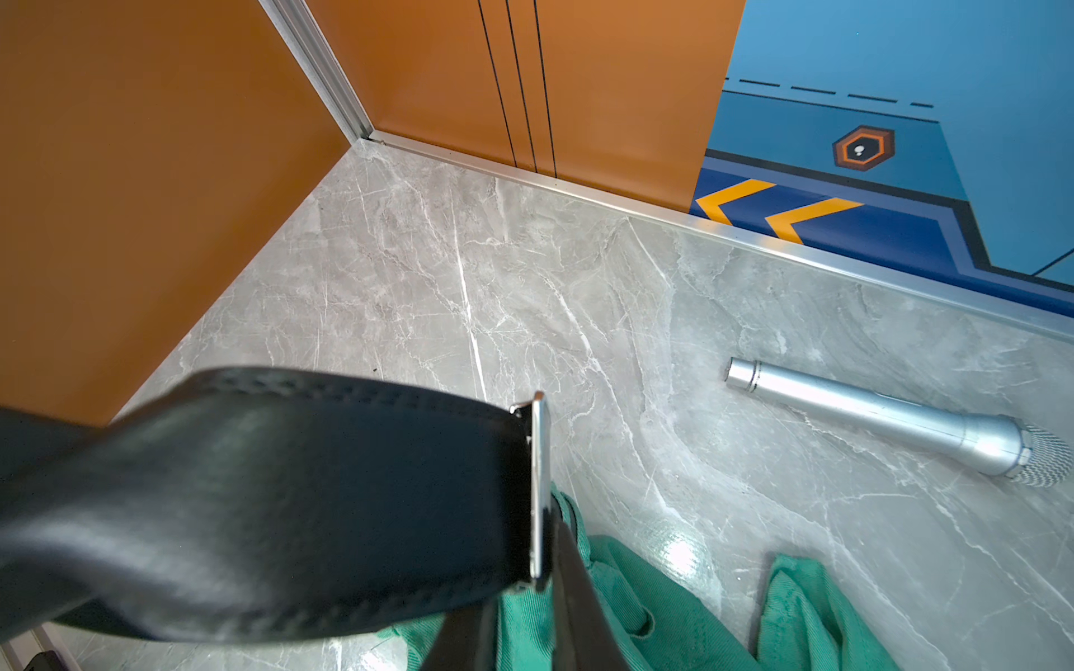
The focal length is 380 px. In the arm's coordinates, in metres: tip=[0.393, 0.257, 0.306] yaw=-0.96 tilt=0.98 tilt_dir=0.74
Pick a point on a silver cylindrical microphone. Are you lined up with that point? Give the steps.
Silver cylindrical microphone: pixel (871, 415)
Where the gripper would land if lowered vertically: (528, 541)
Gap right in the picture ~ 0.257 m
Gap up in the picture ~ 0.097 m
Picture right, in the arm's axes = (cos(yaw), sin(yaw)) = (cos(-0.96), sin(-0.96)) = (0.574, -0.819)
Picture up, in the arm's axes = (-sin(yaw), cos(yaw)) = (0.819, 0.574)
Move = gap right * picture right + gap up * picture up = 0.257 * (0.574, -0.819) + 0.097 * (0.819, 0.574) = (0.227, -0.155) m
New position = tip + move = (0.393, 0.257) + (0.227, -0.155) = (0.620, 0.102) m
Length of the move = sqrt(0.227**2 + (-0.155)**2) = 0.275 m
Lined up (within 0.02 m)? 0.275 >= 0.02, so no
